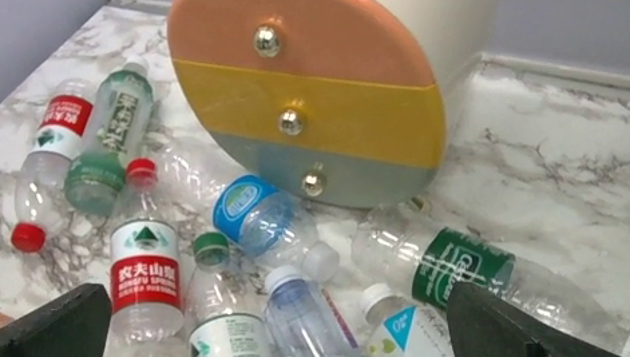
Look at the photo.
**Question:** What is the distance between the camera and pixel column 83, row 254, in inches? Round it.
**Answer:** 24 inches or so.

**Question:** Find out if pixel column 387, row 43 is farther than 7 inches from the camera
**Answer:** yes

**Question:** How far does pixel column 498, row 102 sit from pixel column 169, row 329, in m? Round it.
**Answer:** Around 0.40 meters.

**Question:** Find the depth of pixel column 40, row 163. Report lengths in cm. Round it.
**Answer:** 62 centimeters from the camera.

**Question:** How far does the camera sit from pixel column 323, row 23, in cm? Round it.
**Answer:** Pixel column 323, row 23 sits about 38 centimeters away.

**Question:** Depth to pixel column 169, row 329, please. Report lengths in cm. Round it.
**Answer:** Pixel column 169, row 329 sits about 48 centimeters away.

